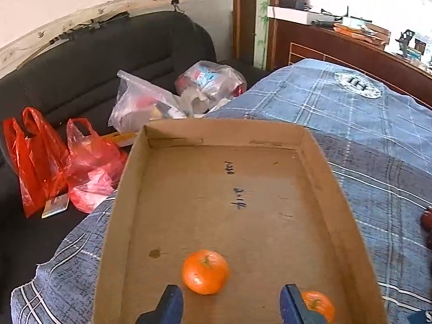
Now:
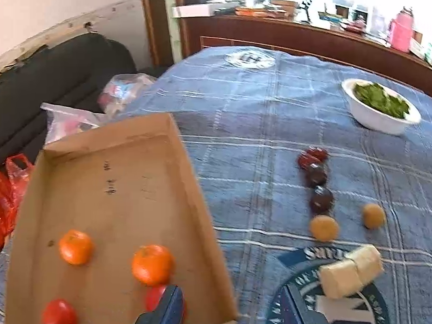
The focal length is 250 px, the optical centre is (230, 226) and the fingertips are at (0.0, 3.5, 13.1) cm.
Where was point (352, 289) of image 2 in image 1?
out of view
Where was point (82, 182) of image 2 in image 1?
[194, 181]
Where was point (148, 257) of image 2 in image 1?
[316, 309]
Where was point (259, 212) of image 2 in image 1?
[394, 266]
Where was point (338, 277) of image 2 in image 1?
out of view
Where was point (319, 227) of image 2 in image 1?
out of view
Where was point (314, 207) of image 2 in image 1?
out of view
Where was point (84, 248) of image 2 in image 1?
[223, 279]
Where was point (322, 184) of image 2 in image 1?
out of view
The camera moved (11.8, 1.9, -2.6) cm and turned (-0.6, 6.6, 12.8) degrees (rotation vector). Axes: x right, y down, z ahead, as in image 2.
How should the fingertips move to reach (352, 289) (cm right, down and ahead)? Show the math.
Match in image 1: out of view, so can't triangulate
Depth by eye ≈ 18.5 cm
Right of the camera ≈ 10.1 cm
Down from the camera ≈ 5.2 cm
From the fingertips = (right, down, depth) − fingertips = (10.1, 5.2, 18.5) − (0.0, 3.5, 13.1) = (10.1, 1.7, 5.4) cm
Between the fingers? no
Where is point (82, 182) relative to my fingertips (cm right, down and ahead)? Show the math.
Match in image 1: (194, 181)
Lens distortion: too large to triangulate
Depth by eye ≈ 28.4 cm
Right of the camera ≈ -19.5 cm
Down from the camera ≈ -5.7 cm
From the fingertips = (right, down, depth) − fingertips = (-19.5, -5.7, 28.4) − (0.0, 3.5, 13.1) = (-19.5, -9.2, 15.3) cm
Between the fingers? no
